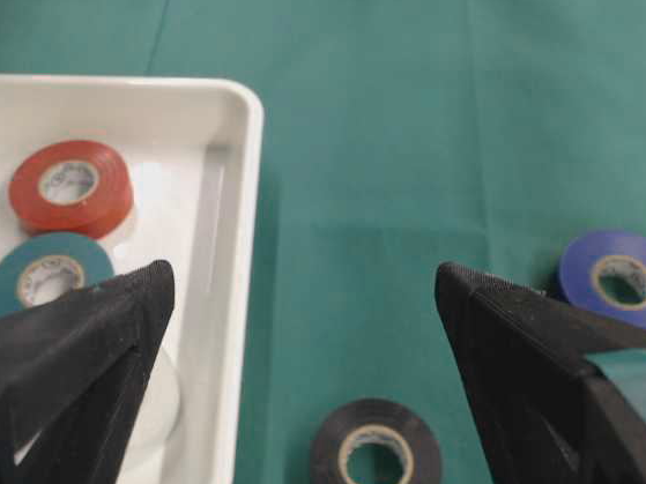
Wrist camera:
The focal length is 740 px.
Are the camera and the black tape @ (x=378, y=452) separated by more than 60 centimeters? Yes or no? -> No
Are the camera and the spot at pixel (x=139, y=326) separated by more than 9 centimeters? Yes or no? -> Yes
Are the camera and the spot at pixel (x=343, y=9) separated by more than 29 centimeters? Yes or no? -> Yes
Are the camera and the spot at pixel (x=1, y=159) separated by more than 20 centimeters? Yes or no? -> Yes
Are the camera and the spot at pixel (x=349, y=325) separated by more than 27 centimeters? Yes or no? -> Yes
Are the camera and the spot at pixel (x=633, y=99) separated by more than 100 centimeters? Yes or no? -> No
